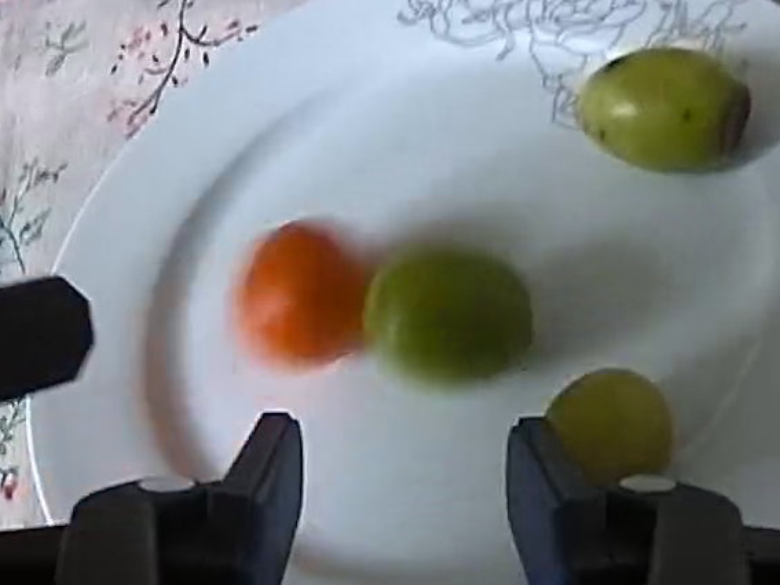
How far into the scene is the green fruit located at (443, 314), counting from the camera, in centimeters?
19.9 cm from the camera.
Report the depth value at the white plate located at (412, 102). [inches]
10.5 in or so.
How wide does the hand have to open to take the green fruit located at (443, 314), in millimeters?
34 mm, roughly.
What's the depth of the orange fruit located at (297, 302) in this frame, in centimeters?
Its depth is about 21.7 cm.
